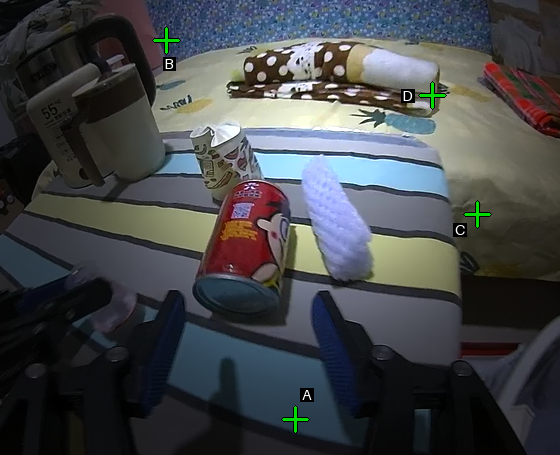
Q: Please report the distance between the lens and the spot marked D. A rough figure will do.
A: 49 cm
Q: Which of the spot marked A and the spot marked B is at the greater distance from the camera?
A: the spot marked B
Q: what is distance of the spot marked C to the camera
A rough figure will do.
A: 37 cm
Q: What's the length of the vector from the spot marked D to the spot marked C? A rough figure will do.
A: 27 cm
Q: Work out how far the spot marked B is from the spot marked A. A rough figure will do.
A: 160 cm
